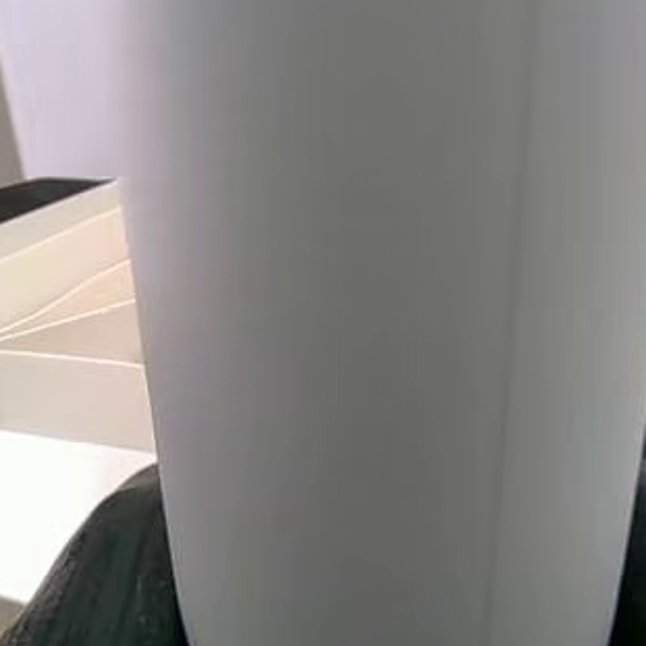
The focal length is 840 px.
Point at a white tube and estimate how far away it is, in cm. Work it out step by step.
Location: (410, 119)
Edges: (154, 409), (644, 409)
Size in pixels = 644 − 154 = 490 px
Real size ≈ 3.5 cm
Depth = focal length × real size ÷ size in pixels = 840 × 3.5 ÷ 490 = 6.0 cm
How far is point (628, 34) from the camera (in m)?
0.06
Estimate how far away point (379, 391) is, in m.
0.05
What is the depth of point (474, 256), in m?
0.06
